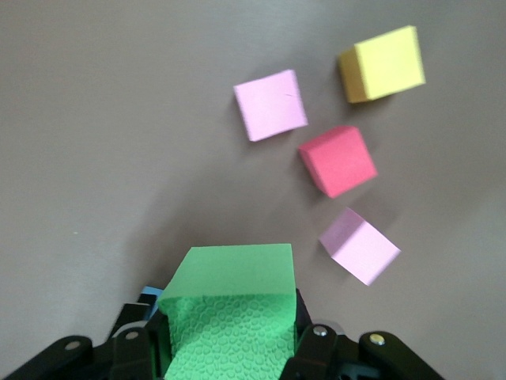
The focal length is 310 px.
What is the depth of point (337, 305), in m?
0.453
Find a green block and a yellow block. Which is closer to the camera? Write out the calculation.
Green block: at (231, 305), depth ~ 12.9 cm
Yellow block: at (383, 63), depth ~ 32.3 cm
Depths: 12.9 < 32.3
Closer to the camera: green block
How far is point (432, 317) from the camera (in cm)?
47.0
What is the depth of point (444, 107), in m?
0.397
